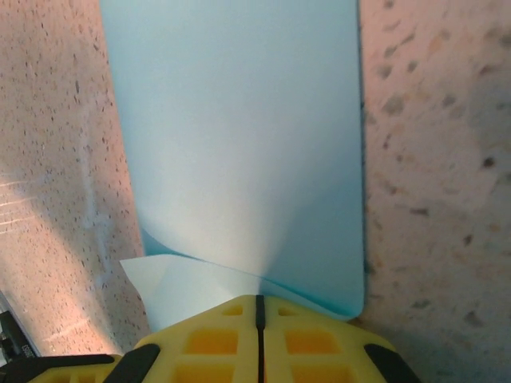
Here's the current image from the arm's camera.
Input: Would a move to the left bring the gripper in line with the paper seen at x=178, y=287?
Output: Yes
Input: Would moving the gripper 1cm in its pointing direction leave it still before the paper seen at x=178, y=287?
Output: Yes
